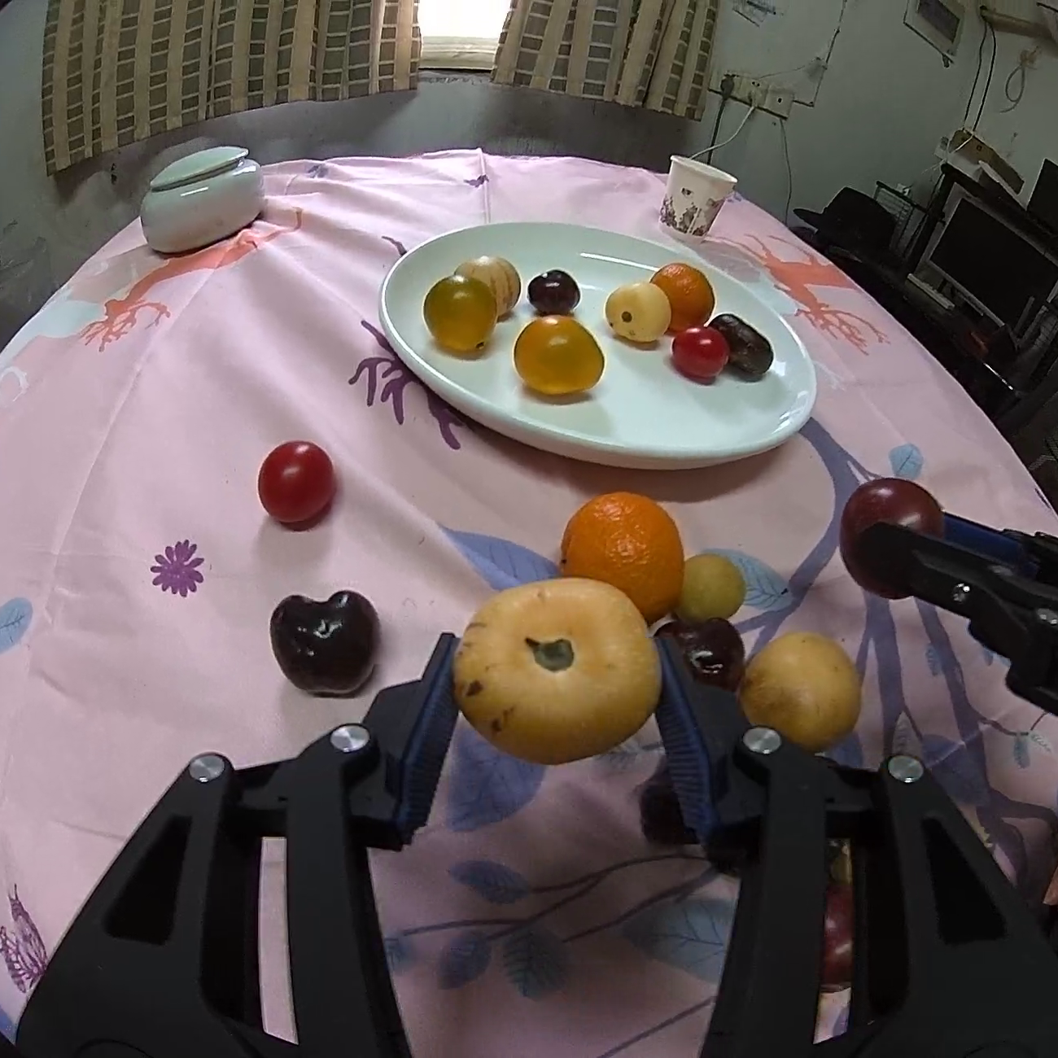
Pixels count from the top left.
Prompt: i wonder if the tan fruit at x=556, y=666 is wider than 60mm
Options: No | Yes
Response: No

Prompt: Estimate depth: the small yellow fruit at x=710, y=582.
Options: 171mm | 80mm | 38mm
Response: 171mm

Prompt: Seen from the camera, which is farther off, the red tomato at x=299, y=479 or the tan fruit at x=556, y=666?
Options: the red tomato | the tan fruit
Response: the red tomato

